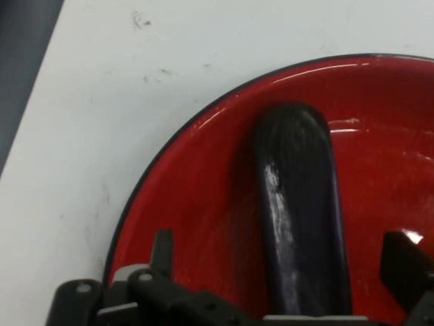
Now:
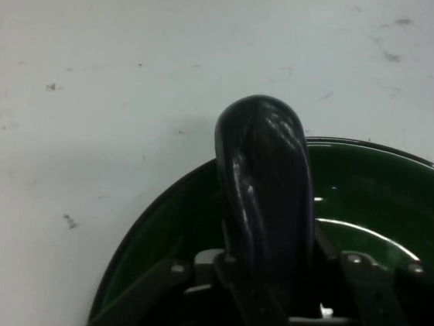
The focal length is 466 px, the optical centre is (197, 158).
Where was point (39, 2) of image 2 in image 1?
out of view
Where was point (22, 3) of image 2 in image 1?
out of view
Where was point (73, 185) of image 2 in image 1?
out of view
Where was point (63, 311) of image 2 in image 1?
out of view
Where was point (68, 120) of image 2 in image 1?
out of view
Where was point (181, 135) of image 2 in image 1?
out of view
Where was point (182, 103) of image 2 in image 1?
out of view
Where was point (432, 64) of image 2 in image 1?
out of view
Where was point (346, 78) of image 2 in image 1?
out of view
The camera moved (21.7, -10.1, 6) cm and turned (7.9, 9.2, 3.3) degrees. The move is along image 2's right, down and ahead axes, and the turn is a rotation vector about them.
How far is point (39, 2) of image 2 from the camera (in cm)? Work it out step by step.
In image 1: out of view, so can't triangulate
Estimated depth ≈ 35.6 cm
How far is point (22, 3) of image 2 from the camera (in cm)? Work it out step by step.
In image 1: out of view, so can't triangulate
Estimated depth ≈ 35.6 cm
